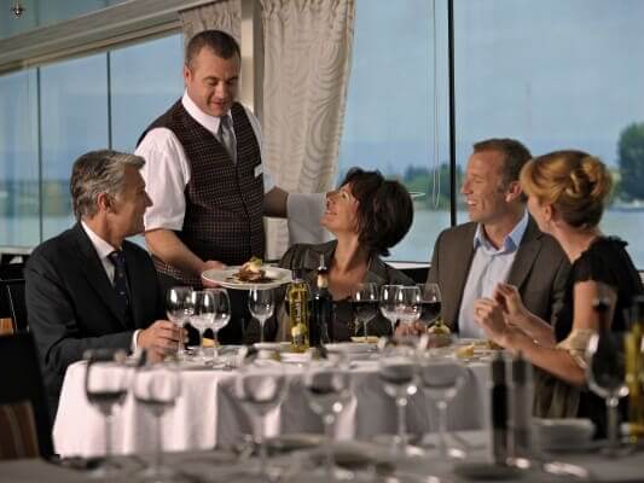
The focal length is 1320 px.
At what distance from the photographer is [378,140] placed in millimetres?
9372

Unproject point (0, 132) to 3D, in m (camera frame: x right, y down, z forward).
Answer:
(-3.63, -1.23, 14.92)

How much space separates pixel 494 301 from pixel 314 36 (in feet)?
18.0

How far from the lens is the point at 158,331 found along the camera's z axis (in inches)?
164

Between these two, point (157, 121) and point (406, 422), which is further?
point (157, 121)

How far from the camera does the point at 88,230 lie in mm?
4624

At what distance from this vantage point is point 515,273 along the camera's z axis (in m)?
4.55

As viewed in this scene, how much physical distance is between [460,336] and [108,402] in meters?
2.44

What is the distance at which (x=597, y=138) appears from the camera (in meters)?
8.27

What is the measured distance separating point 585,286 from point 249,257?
2.53 metres

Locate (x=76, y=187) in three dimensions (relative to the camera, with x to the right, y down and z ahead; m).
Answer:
(-0.87, -0.19, 4.69)

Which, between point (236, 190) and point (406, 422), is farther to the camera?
point (236, 190)

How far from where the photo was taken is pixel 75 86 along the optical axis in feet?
44.3

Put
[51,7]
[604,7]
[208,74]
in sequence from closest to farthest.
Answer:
[208,74], [604,7], [51,7]

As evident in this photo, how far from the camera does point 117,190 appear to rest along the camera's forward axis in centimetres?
465

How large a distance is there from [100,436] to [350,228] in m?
1.50

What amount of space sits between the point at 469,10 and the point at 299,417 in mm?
5266

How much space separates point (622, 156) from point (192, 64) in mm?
3382

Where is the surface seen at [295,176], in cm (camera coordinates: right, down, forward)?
(-18, -44, 907)

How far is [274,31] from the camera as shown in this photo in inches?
369

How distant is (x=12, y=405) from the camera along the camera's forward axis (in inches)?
119

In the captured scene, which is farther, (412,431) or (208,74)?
(208,74)

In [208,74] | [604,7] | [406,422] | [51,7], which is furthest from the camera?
[51,7]
